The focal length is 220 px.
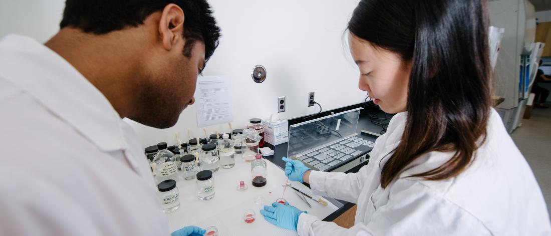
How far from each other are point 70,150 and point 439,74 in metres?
0.74

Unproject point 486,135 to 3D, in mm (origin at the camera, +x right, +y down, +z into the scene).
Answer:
(543, 45, 562)

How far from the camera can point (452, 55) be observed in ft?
1.68

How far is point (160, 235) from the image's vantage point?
0.42 metres

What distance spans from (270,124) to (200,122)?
43 cm

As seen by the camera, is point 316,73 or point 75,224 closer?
point 75,224

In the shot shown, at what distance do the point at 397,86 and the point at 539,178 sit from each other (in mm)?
3403

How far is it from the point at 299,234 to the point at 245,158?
57cm

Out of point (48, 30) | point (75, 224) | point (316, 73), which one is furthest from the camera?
point (316, 73)

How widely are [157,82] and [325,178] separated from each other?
0.75 metres

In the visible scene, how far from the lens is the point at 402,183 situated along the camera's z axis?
1.83 ft

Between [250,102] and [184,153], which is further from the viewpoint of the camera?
[250,102]

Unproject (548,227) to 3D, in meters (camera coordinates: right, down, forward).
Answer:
(0.79, 0.32, 0.63)

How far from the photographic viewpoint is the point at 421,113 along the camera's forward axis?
0.55 meters

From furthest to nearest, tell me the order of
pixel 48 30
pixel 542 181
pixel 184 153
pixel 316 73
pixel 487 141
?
pixel 542 181, pixel 316 73, pixel 184 153, pixel 48 30, pixel 487 141

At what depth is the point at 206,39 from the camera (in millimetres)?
630

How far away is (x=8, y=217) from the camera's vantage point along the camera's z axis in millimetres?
249

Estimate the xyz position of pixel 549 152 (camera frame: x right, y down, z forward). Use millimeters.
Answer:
(3925, 488, 3129)

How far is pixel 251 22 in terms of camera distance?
4.26 ft

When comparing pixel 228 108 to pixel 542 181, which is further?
pixel 542 181

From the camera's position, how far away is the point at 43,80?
13.5 inches

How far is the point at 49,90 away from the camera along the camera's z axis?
1.12 feet

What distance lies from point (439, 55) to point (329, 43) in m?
1.32
